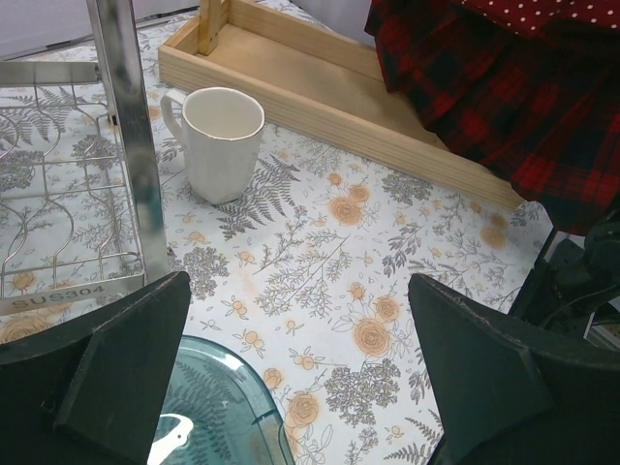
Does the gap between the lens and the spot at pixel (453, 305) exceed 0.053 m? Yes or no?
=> Yes
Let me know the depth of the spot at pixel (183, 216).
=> 0.436 m
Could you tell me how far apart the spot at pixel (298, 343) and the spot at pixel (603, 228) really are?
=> 0.362 m
